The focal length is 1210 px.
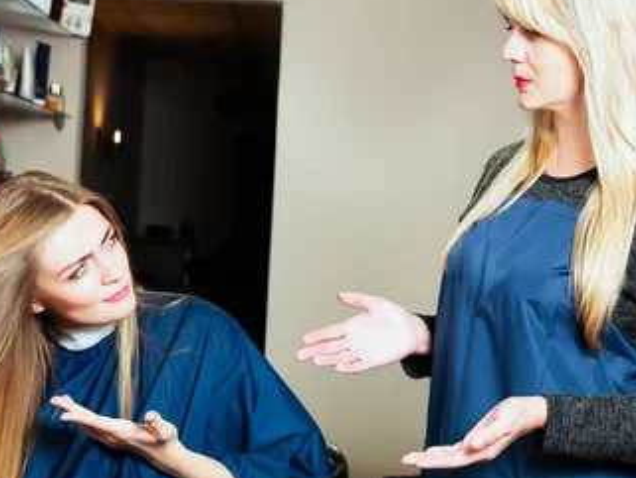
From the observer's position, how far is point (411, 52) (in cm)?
402

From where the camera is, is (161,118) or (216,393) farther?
(161,118)

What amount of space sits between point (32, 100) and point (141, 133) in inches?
67.7

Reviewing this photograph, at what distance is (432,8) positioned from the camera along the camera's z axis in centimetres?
402

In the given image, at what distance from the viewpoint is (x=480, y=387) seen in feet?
5.14

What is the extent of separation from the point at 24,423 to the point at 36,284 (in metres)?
0.20

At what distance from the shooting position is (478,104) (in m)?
4.02

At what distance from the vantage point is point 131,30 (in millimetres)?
5307

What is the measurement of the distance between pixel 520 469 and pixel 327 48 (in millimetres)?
2668

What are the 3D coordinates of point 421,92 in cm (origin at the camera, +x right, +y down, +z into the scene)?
(34, -48, 403)

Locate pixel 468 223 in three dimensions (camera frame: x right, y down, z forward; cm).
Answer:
(20, -2, 166)

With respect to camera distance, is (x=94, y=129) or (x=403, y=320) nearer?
(x=403, y=320)

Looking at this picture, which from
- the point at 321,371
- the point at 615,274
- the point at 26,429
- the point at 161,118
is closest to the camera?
the point at 615,274

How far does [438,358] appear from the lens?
1676mm

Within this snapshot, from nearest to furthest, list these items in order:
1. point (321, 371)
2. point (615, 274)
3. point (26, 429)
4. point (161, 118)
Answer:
point (615, 274), point (26, 429), point (321, 371), point (161, 118)

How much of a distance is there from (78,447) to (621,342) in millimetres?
775

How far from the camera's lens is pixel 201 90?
18.2ft

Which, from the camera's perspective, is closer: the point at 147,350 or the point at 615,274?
the point at 615,274

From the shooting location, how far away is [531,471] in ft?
4.97

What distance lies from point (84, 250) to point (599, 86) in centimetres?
72

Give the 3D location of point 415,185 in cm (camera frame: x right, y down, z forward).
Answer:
(32, -18, 403)

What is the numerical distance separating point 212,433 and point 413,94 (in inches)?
96.2

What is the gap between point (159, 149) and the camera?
5.51 m
